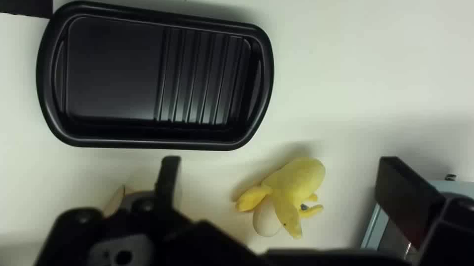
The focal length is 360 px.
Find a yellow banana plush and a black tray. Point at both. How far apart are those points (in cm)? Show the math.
Yellow banana plush: at (292, 184), depth ≈ 47.0 cm
Black tray: at (156, 78), depth ≈ 42.1 cm
Difference in the image plane ≈ 21.4 cm
Depth difference = 47.0 − 42.1 = 4.9 cm
Total distance = √(difference in the image plane² + depth difference²) = √(21.4² + 4.9²) = 22.0 cm
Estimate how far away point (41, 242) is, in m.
0.460
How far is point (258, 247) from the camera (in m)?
0.559
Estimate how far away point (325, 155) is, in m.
0.530
